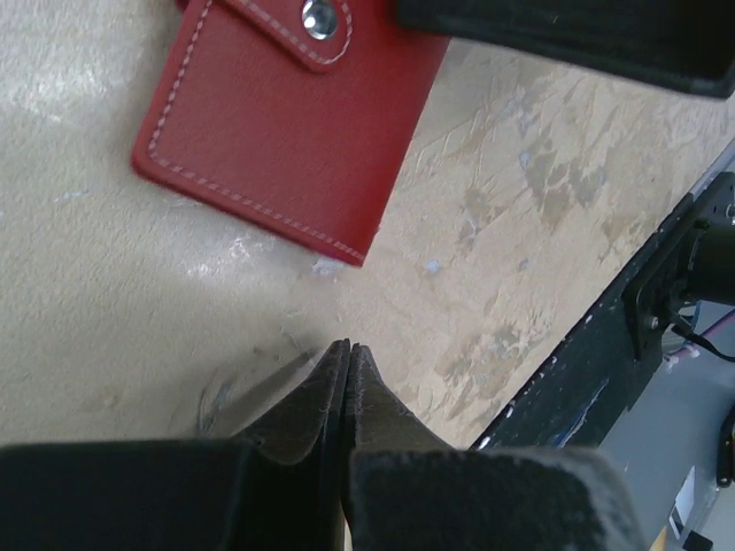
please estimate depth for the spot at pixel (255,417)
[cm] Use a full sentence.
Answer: From the lens, the spot at pixel (255,417) is about 14.9 centimeters away.
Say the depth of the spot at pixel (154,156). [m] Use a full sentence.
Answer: The spot at pixel (154,156) lies at roughly 0.095 meters from the camera.
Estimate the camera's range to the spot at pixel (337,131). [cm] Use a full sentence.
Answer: Relative to the camera, the spot at pixel (337,131) sits at a depth of 12.3 centimeters.
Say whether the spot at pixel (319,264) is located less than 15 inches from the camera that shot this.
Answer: Yes
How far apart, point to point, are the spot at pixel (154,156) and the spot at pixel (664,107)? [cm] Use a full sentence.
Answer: The straight-line distance between the spot at pixel (154,156) and the spot at pixel (664,107) is 33.8 centimeters.
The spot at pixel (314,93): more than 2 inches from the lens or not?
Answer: Yes
